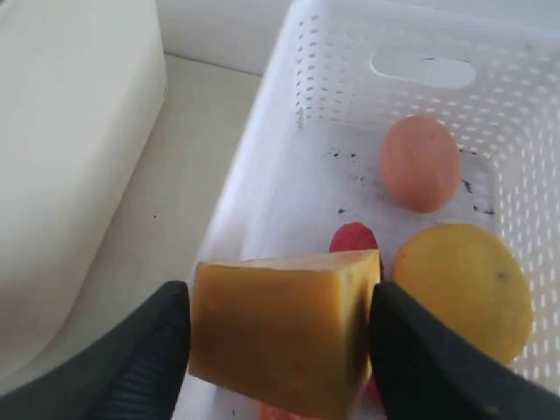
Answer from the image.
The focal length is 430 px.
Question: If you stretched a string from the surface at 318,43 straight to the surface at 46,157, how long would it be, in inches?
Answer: 6 inches

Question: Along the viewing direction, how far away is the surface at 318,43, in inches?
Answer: 9 inches

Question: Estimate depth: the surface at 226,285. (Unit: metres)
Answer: 0.11 metres

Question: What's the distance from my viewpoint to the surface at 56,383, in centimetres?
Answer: 7 centimetres

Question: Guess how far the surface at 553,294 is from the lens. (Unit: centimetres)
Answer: 18 centimetres

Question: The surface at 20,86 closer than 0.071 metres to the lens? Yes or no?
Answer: No

